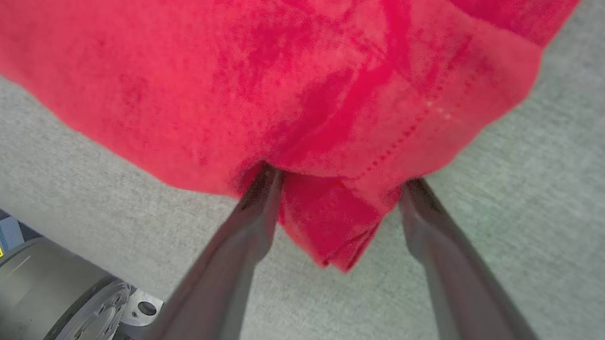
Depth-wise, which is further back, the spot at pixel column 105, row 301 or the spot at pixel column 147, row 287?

the spot at pixel column 105, row 301

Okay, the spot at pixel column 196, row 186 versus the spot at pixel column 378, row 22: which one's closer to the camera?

the spot at pixel column 378, row 22

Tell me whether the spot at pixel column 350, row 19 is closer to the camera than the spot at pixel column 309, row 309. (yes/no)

yes

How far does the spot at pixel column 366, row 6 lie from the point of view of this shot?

0.072 m

